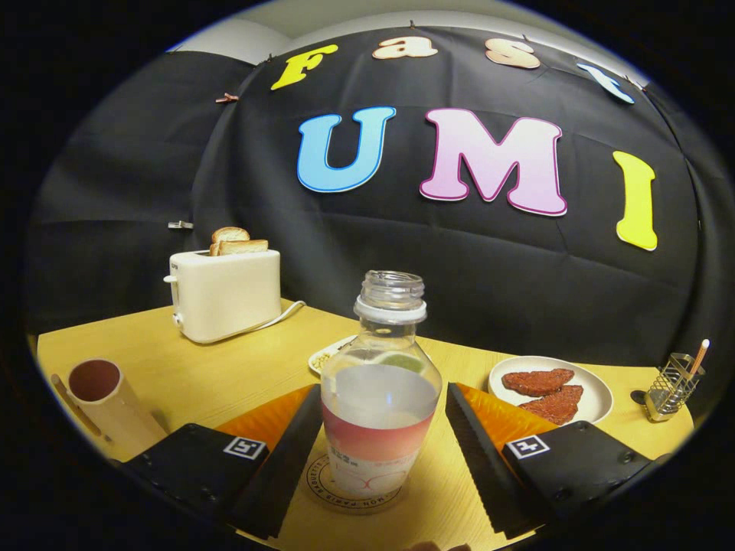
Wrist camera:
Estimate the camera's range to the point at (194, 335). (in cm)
Approximately 34.8 cm
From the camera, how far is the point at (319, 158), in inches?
Approximately 25.8 in
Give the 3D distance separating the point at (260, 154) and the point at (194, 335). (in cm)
Approximately 75.6 cm
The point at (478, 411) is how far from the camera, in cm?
Approximately 9.8 cm
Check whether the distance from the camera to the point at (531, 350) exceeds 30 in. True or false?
False
